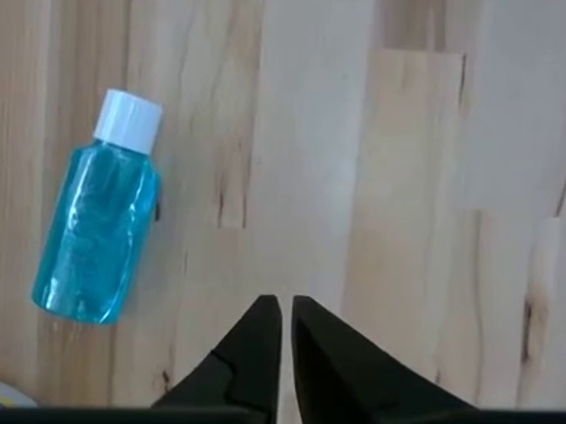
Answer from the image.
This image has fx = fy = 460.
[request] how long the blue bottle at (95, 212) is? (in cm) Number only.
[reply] 9.1
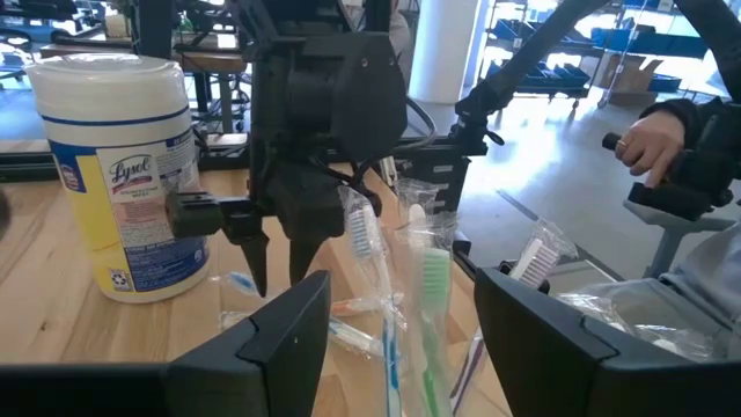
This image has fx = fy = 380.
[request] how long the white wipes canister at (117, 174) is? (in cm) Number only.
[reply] 22.0
